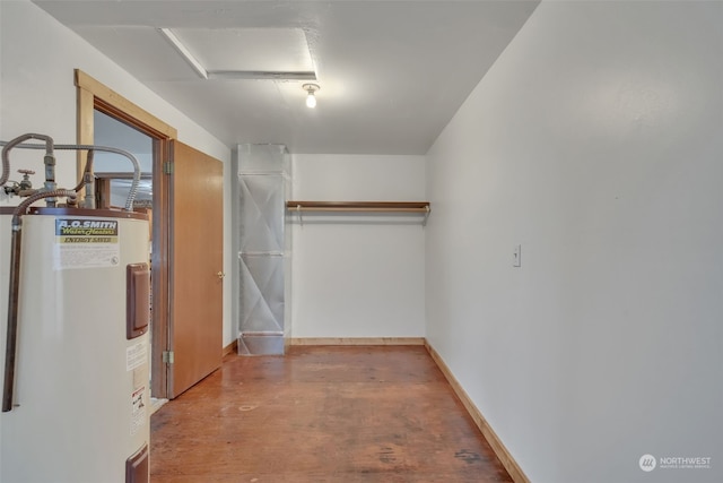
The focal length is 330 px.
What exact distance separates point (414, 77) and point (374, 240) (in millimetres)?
2302

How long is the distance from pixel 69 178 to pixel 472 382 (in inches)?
111

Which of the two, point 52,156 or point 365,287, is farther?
point 365,287

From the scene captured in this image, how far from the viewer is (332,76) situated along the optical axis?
222cm

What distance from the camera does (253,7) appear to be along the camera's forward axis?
1.54 meters

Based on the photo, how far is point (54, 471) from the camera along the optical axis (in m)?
1.01

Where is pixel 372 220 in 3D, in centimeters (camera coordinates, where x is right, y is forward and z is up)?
(14, 425, 27)

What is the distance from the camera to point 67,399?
3.35ft

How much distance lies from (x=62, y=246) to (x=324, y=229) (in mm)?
3277

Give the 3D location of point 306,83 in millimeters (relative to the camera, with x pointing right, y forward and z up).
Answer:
(-377, 2295, 1088)

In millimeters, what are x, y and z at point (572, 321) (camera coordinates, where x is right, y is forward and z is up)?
(826, 1308, -314)

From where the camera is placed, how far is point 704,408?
0.82m

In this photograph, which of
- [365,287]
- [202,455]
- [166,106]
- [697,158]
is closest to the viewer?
[697,158]

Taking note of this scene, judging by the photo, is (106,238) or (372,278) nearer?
(106,238)

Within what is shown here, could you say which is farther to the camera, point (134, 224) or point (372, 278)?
point (372, 278)

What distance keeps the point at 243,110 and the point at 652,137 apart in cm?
274

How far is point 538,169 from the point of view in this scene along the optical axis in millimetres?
1563

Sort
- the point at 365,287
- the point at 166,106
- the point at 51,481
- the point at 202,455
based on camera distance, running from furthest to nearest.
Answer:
the point at 365,287
the point at 166,106
the point at 202,455
the point at 51,481

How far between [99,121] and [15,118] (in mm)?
1817

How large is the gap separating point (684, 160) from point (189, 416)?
3.05 meters

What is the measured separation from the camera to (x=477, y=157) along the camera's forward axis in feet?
7.81

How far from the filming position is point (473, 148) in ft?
8.04

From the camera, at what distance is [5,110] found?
4.62ft
